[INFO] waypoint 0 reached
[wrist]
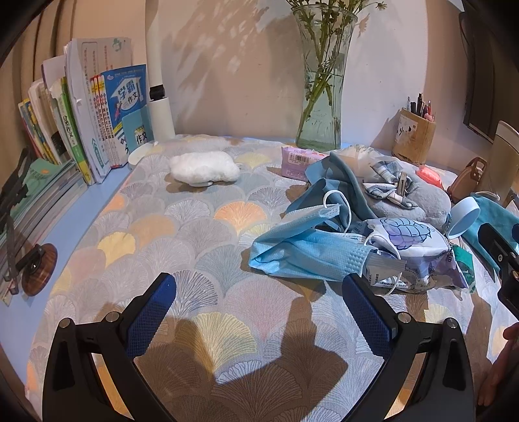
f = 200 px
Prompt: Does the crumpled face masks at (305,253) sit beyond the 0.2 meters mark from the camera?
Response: No

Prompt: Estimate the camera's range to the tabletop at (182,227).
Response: About 0.199 meters

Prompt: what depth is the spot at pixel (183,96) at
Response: About 0.375 meters

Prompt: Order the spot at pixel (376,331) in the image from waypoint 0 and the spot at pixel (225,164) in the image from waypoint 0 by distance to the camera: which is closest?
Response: The spot at pixel (376,331) in the image from waypoint 0

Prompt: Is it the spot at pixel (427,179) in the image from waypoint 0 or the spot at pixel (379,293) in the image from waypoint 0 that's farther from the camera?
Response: The spot at pixel (427,179) in the image from waypoint 0

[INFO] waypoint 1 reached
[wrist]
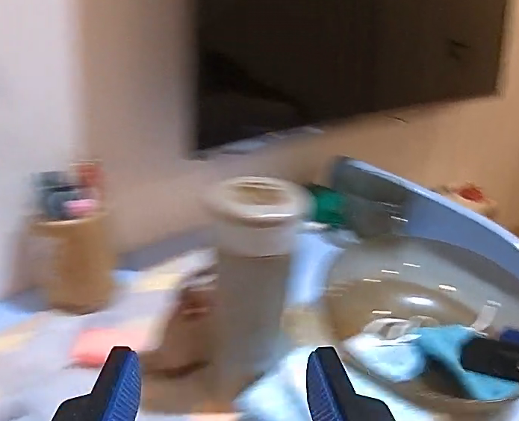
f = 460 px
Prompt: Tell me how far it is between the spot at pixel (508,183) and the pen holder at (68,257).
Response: About 2.024 meters

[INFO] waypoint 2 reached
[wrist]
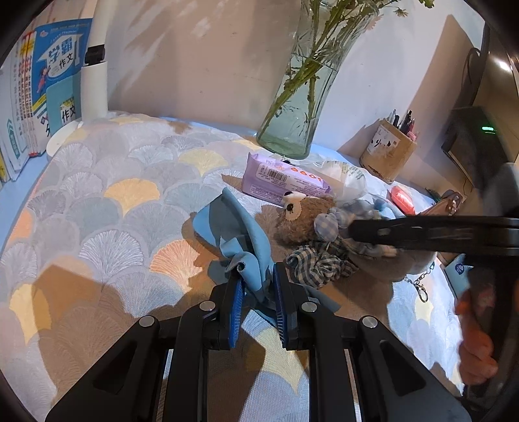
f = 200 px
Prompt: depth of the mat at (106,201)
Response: About 0.142 meters

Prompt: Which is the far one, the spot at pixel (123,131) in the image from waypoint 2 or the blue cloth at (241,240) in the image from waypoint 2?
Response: The spot at pixel (123,131) in the image from waypoint 2

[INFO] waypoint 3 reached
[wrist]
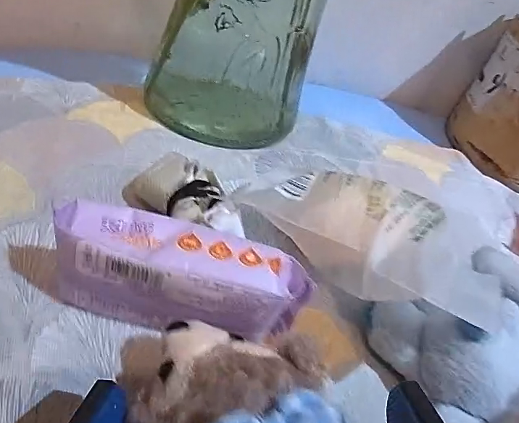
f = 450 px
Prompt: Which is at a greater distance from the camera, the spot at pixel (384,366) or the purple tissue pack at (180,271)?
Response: The spot at pixel (384,366)

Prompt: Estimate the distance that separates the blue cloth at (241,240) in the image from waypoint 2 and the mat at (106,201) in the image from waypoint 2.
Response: About 0.131 meters

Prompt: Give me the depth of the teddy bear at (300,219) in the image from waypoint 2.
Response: About 0.157 meters

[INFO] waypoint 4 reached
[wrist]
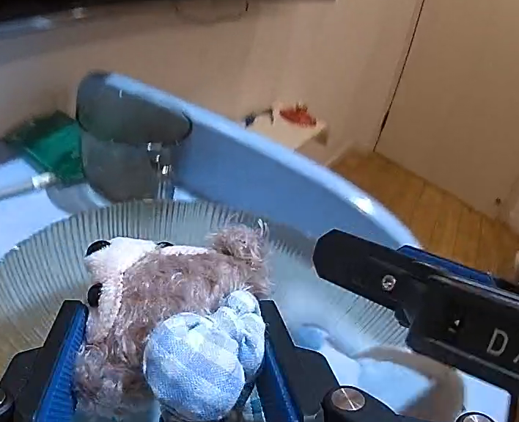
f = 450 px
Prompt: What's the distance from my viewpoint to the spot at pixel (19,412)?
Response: About 0.065 meters

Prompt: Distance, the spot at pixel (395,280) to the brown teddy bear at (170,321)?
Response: About 0.088 meters

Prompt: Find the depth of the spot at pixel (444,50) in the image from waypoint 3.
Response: About 0.327 meters

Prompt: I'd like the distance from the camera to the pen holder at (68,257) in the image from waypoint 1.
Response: About 0.445 meters

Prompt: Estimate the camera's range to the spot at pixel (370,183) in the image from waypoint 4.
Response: About 2.610 meters

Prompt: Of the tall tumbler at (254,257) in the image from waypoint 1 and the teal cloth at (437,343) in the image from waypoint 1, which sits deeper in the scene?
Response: The teal cloth

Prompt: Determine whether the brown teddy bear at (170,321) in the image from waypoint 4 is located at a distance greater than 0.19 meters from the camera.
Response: No

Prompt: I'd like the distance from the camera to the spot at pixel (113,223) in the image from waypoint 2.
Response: About 0.132 meters

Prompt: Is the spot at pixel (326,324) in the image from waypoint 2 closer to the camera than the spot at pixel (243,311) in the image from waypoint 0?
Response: Yes

